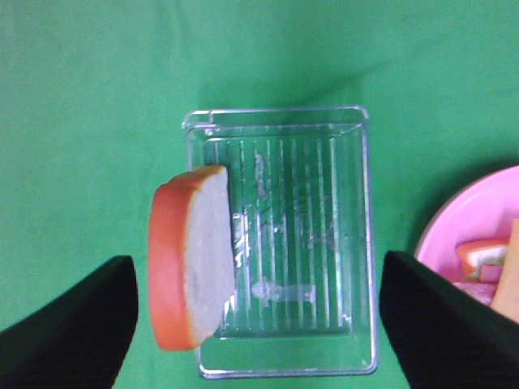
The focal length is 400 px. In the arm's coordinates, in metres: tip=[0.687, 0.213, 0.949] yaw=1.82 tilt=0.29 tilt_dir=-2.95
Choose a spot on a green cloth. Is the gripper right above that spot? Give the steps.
Green cloth: at (103, 77)
Where the gripper would land: (248, 195)
Offset right in the picture ≈ -0.120 m
Offset up in the picture ≈ 0.096 m
Picture right, in the arm's axes = (cos(yaw), sin(yaw)) = (cos(1.82), sin(1.82)) = (-0.247, 0.969)
Picture up, in the arm's axes = (-sin(yaw), cos(yaw)) = (-0.969, -0.247)
Move = offset right * picture right + offset up * picture up = -0.120 * (-0.247, 0.969) + 0.096 * (-0.969, -0.247) = (-0.063, -0.140) m
New position = tip + move = (0.687, 0.213) + (-0.063, -0.140) = (0.624, 0.073) m
Length of the move = sqrt((-0.063)^2 + (-0.140)^2) = 0.154 m
Lined up (within 0.02 m)? 0.154 >= 0.02, so no
